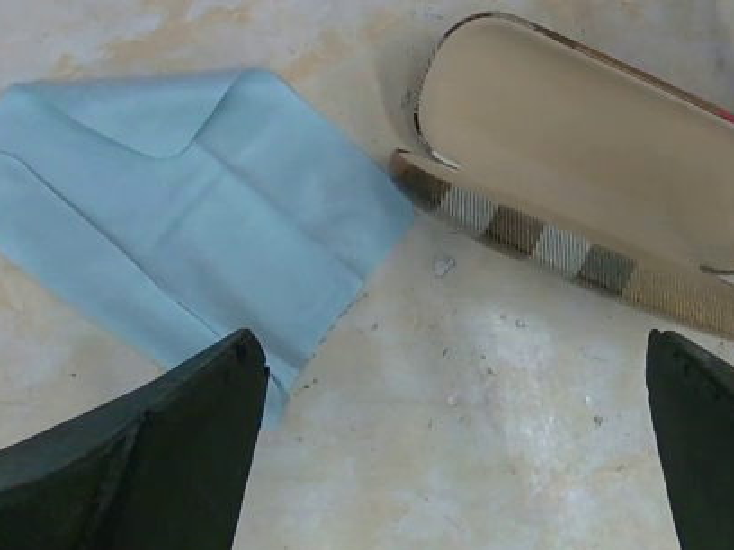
What's the straight-line gap from fingertip to the light blue cloth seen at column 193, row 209?
A: 0.467 m
B: 0.141 m
C: 0.313 m
D: 0.210 m
Answer: B
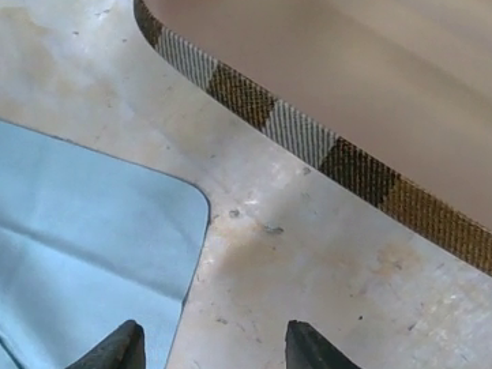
What's the straight-line gap from fingertip to the light blue cloth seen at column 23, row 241?
A: 0.027 m
B: 0.051 m
C: 0.184 m
D: 0.097 m
Answer: D
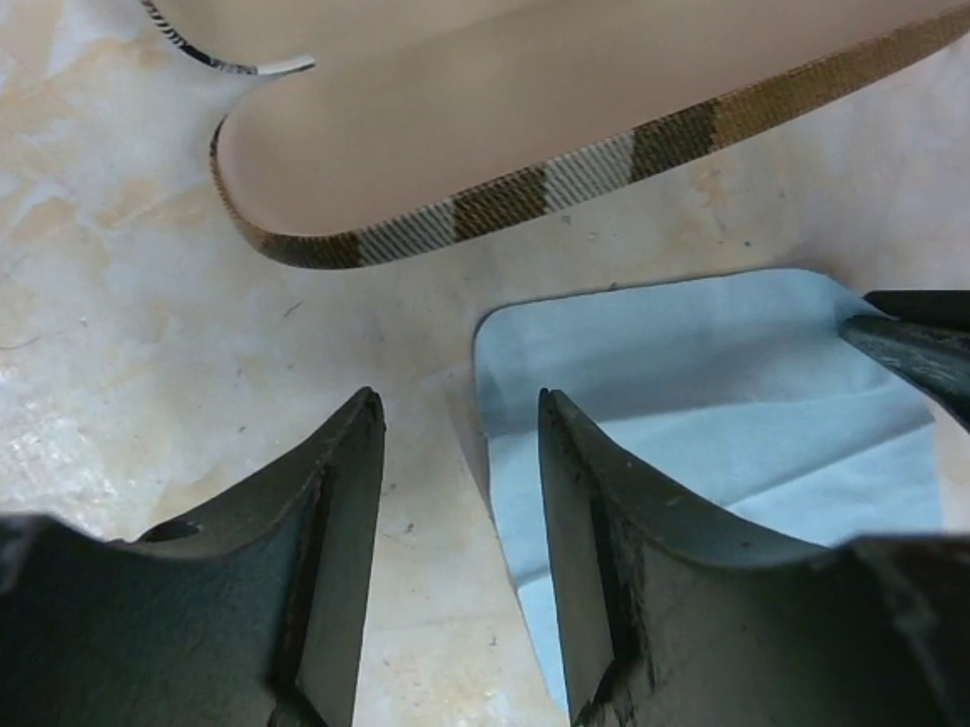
What's the straight-line gap from fingertip to the light blue cloth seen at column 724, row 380?
A: 0.163 m
B: 0.080 m
Answer: B
